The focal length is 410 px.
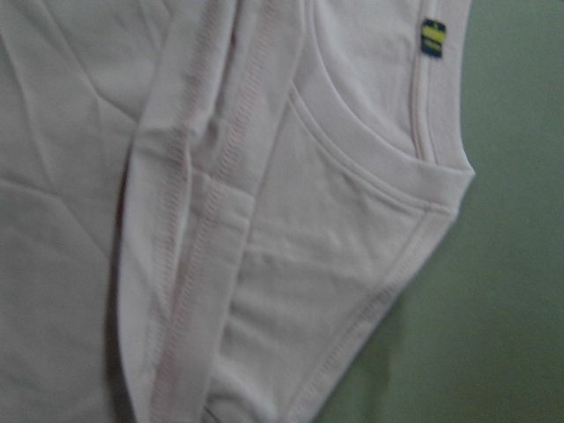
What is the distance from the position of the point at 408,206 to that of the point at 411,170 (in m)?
0.02

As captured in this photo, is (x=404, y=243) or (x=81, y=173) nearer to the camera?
(x=81, y=173)

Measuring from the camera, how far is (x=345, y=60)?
18.4cm

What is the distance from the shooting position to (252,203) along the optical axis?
0.561ft

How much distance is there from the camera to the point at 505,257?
193 millimetres

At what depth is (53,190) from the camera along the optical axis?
0.16m

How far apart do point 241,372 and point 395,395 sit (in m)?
0.07

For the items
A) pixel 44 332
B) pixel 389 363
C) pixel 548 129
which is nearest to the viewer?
pixel 44 332

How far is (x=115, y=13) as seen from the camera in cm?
16.7

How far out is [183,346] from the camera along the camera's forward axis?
159mm

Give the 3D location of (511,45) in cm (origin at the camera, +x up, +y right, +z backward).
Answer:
(8.2, 11.3, -20.1)

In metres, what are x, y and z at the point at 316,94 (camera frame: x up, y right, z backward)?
(0.051, 0.015, -0.180)

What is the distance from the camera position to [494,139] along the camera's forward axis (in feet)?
0.64

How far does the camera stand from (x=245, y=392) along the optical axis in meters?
0.16

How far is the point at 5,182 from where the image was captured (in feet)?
0.51

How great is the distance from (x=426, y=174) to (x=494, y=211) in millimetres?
40

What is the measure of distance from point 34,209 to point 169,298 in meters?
0.06

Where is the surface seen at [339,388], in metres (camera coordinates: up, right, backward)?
(-0.076, 0.024, -0.174)

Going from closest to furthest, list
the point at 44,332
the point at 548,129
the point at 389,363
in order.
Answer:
the point at 44,332
the point at 389,363
the point at 548,129

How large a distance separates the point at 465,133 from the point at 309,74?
0.08 m

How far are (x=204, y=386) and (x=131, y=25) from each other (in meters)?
0.15

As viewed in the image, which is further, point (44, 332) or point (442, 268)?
point (442, 268)

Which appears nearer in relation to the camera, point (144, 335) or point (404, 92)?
point (144, 335)
